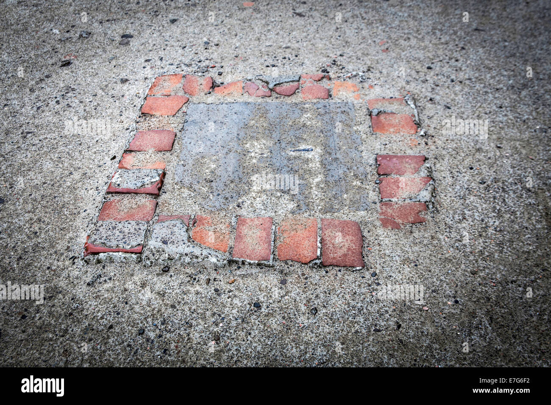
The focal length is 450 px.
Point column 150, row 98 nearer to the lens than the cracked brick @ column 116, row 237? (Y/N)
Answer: N.
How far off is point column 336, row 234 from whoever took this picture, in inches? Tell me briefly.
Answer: Depth: 30.7 inches.
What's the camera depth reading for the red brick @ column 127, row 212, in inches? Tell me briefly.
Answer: Close to 31.7 inches.
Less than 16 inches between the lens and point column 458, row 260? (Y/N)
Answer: N.
